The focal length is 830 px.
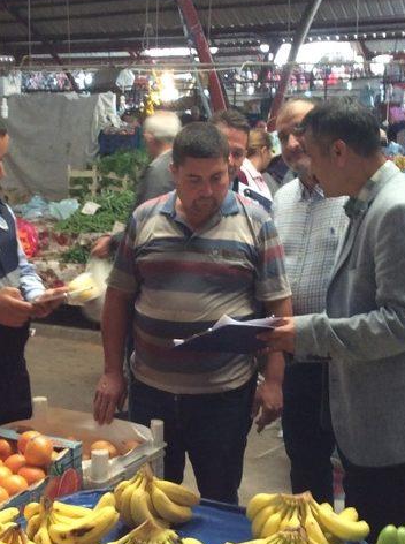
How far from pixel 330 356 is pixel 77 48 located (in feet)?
44.9

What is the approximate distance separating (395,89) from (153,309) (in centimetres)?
1387

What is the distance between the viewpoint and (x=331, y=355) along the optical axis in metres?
2.34

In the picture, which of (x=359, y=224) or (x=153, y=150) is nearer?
(x=359, y=224)

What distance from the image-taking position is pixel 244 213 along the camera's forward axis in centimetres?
282

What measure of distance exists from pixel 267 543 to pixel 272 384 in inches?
45.7

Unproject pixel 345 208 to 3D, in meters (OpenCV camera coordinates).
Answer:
(0.41, -0.18, 2.44)

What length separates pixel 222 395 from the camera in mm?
2810

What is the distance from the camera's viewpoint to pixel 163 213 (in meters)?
2.82

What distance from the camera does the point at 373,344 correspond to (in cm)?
224

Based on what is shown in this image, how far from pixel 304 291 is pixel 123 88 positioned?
889 centimetres

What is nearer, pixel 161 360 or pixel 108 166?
pixel 161 360

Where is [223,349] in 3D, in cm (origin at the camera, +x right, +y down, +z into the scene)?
(6, 23, 244)

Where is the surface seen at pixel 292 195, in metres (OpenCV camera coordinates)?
(0.36, -0.30, 3.37)

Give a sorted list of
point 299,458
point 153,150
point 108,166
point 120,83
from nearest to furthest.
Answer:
point 299,458 < point 153,150 < point 108,166 < point 120,83

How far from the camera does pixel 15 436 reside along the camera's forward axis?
7.91ft

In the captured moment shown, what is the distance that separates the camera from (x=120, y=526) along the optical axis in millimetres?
1994

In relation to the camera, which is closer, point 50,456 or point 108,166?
point 50,456

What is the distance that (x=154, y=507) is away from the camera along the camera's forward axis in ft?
6.59

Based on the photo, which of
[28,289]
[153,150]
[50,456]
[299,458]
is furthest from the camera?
[153,150]

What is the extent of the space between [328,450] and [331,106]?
152 cm

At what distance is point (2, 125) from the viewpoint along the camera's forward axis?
2523 mm

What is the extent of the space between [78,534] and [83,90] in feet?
35.6
